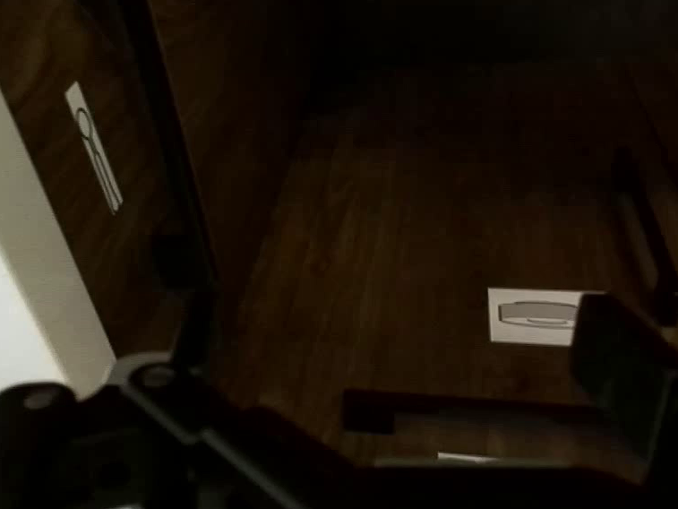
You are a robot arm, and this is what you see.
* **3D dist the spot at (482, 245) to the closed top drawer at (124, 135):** 395 mm
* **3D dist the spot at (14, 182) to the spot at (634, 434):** 224 mm
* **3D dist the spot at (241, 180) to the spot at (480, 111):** 398 mm
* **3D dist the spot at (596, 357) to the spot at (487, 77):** 831 mm
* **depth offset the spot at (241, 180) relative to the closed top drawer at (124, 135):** 232 mm
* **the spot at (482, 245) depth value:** 646 mm
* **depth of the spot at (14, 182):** 247 mm
